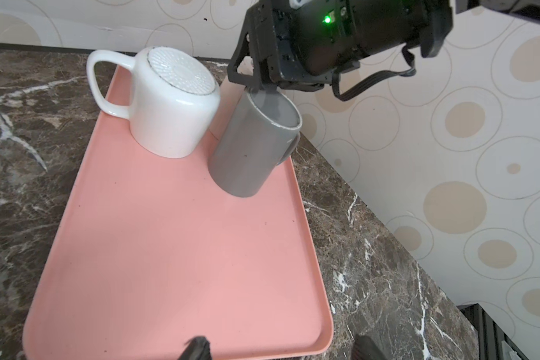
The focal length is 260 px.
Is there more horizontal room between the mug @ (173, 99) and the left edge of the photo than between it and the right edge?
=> no
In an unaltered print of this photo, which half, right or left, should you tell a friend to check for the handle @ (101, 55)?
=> left
